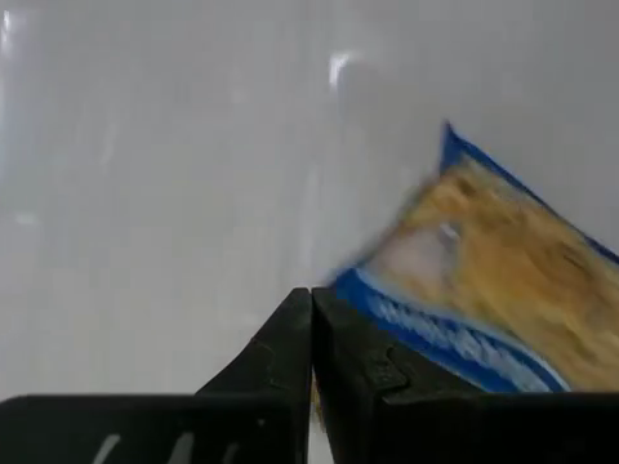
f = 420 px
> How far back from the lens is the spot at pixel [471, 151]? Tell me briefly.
16.6 centimetres or so.
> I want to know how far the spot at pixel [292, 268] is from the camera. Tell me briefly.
Somewhere near 17.5 centimetres.
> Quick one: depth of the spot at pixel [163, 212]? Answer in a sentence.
It's roughly 19.4 centimetres from the lens.
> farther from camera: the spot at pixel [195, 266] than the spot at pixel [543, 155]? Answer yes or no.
Yes.
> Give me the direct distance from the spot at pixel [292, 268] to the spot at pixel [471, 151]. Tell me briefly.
Looks like 8.4 centimetres.
